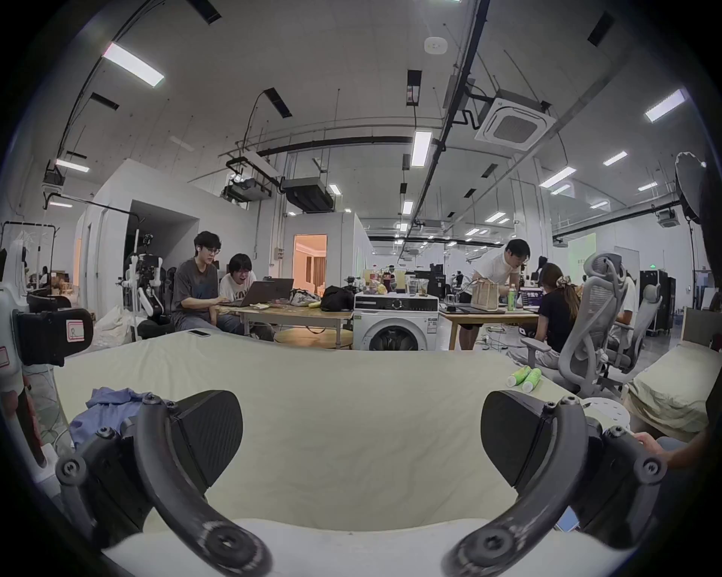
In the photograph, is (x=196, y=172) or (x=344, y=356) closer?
(x=344, y=356)

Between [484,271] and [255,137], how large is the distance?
22.283ft

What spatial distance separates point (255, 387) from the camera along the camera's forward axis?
2.040 feet

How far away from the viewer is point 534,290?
1.538 meters

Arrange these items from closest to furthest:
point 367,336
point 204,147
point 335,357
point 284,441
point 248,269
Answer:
point 284,441
point 335,357
point 367,336
point 248,269
point 204,147

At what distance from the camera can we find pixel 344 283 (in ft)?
21.664

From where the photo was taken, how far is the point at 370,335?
1.467 m

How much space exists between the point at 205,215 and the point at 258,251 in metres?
2.081

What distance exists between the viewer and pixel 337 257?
6.551 metres

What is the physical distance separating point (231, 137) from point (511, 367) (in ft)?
25.591

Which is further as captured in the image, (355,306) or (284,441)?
(355,306)

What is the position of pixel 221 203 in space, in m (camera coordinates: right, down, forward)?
(-3.754, -2.315, 4.681)

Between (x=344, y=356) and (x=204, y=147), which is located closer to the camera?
(x=344, y=356)

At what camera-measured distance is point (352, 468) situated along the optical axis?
32.6 centimetres

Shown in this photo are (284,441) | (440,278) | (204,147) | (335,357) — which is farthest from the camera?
(440,278)

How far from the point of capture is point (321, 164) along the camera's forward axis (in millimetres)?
6634

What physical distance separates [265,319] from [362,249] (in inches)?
257.66

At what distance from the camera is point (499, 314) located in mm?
1345

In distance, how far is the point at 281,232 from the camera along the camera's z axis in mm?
6465

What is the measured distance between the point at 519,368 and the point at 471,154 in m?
7.255

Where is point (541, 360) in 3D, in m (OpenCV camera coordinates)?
(1.072, 0.424, 0.926)

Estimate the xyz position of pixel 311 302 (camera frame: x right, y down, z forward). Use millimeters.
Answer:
(-372, 101, 1581)

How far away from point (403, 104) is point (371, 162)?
289.2 centimetres
